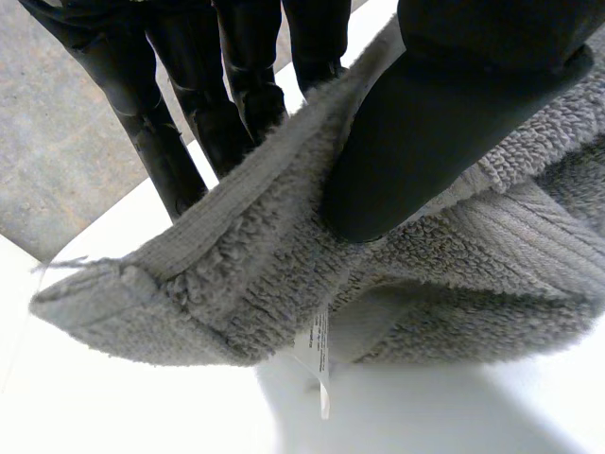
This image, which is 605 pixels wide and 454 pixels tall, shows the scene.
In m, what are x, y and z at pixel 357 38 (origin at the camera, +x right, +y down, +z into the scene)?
(0.085, -0.301, 0.578)

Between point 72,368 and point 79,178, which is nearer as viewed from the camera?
point 72,368

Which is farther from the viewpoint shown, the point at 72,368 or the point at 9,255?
the point at 9,255

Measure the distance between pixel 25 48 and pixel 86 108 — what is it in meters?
0.100

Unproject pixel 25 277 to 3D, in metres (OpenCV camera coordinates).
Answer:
(-0.403, 0.069, 0.532)

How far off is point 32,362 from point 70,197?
324 millimetres

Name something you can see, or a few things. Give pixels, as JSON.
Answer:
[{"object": "small white label", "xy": [320, 357]}]

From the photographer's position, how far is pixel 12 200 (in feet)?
1.876

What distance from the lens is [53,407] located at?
291 millimetres

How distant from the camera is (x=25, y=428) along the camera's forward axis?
11.37 inches

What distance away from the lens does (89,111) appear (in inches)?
22.70

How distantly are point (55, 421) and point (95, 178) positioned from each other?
0.436 metres

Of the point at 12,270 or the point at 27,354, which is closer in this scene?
the point at 27,354

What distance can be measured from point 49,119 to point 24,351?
35.0cm

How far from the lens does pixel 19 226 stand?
1.922 ft

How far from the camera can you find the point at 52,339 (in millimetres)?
377

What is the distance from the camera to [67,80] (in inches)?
21.68

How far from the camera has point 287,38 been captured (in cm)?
67.0
